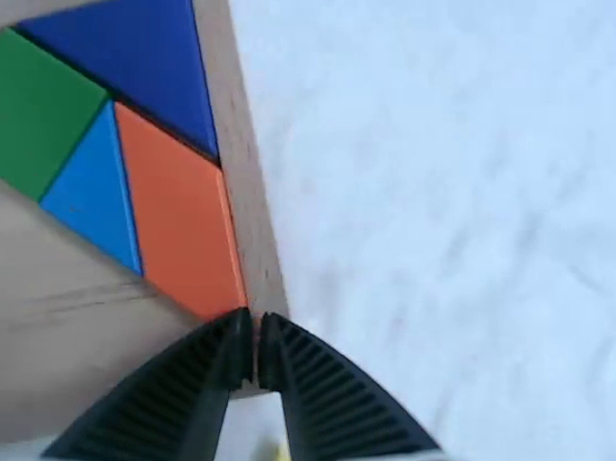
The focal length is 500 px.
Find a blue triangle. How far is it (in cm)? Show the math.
Location: (88, 197)
Endpoints: (40, 203), (126, 188)
Size in pixels = sqrt((126 - 40)^2 + (203 - 188)^2) = 87 px
Real size ≈ 2.3 cm
Distance from the camera = focal length * real size / size in pixels = 500 * 2.3 / 87 = 13.2 cm
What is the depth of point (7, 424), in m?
0.137
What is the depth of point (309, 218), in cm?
13.6
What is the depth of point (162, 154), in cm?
12.4
